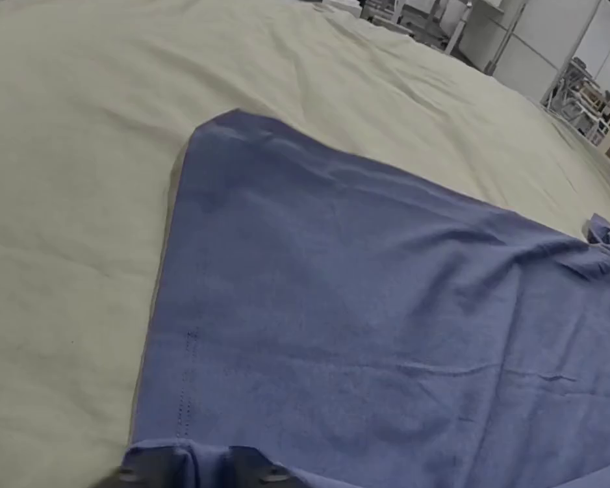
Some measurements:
Judging from the image, how far is pixel (421,328) from pixel (433,270)? Use centimetres. Answer in JSON. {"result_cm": 4.5}
Distance from pixel (171,243) to pixel (415,437)? Use centimetres. Answer in JSON. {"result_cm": 15.0}
How far from pixel (295,0) is pixel (260,234)? Use centimetres. Answer in JSON. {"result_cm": 71.3}
Determine whether pixel (415,437) is located at a distance greater than 31 centimeters from the camera. Answer in JSON. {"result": false}
Which is the more faraway one, pixel (295,0) or pixel (260,234)? Answer in JSON. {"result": "pixel (295,0)"}
What distance separates pixel (171,243) from the camera? Use centimetres. Answer in JSON. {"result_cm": 16.7}
Need to know how much deeper pixel (421,328) is than pixel (101,442). Use centimetres. Answer in JSON. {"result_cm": 9.3}
